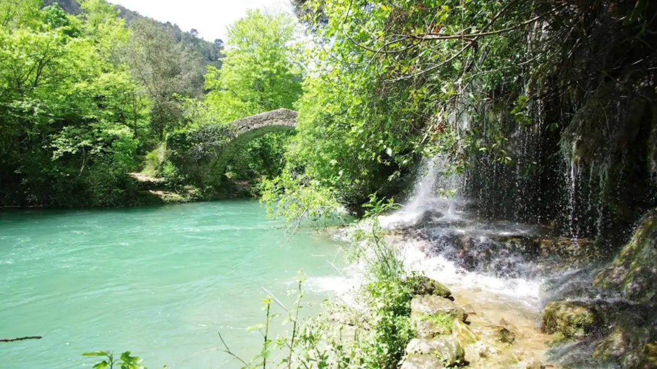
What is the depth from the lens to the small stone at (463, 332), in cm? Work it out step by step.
Opposite edges: (455, 319), (474, 342)
True size across the line of sight ≈ 28.2 cm
Size in the image = √((474 - 455)² + (342 - 319)²) = 30 px
Focal length ≈ 360 px
Distance = focal length × true size / size in the image = 360 × 28.2 / 30 = 338.4 cm
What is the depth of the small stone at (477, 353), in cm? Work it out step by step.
Opposite edges: (465, 357), (487, 348)
True size across the line of sight ≈ 21.0 cm
Size in the image = √((487 - 465)² + (357 - 348)²) = 24 px
Distance = focal length × true size / size in the image = 360 × 21.0 / 24 = 315.0 cm
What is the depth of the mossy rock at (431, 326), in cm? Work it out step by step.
Opposite edges: (415, 329), (453, 323)
True size across the line of sight ≈ 35.9 cm
Size in the image = √((453 - 415)² + (329 - 323)²) = 38 px
Distance = focal length × true size / size in the image = 360 × 35.9 / 38 = 340.1 cm
